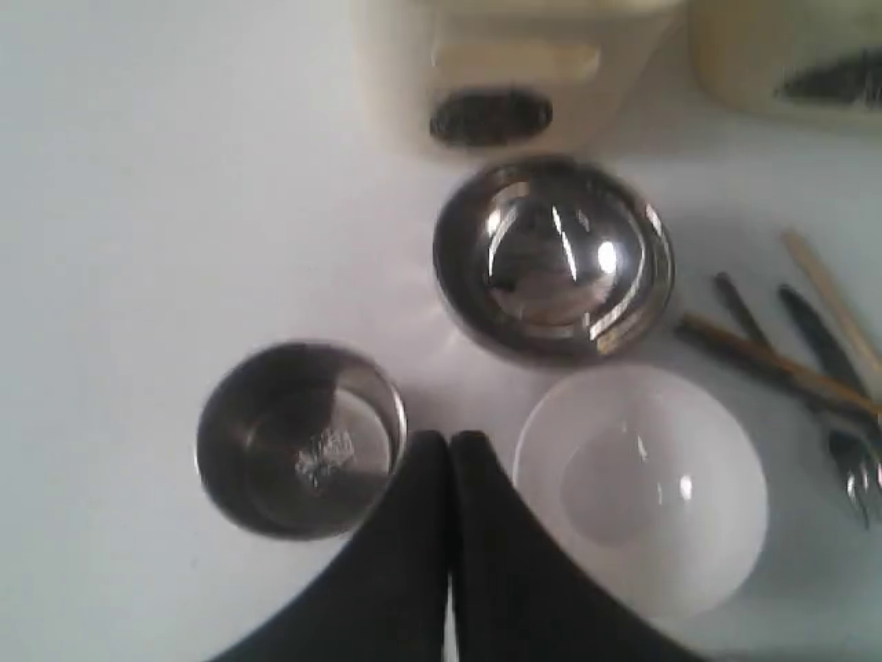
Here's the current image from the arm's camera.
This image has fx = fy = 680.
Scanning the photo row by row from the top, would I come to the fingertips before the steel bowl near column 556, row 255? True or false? False.
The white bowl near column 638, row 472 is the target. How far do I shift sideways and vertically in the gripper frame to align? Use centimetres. You'd move 10.4 centimetres to the right and 13.9 centimetres down.
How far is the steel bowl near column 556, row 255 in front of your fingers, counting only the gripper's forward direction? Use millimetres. Approx. 242 millimetres.
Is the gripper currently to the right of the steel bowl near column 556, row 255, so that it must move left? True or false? False
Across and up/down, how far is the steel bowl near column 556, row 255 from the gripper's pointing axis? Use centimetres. To line the gripper up with the steel bowl near column 556, row 255 in its own frame, it should move 6.0 centimetres to the right and 3.1 centimetres down.
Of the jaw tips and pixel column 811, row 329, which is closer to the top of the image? Pixel column 811, row 329 is closer to the top edge than the jaw tips.
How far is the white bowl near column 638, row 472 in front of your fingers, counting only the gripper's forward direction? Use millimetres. The white bowl near column 638, row 472 is 203 millimetres ahead.
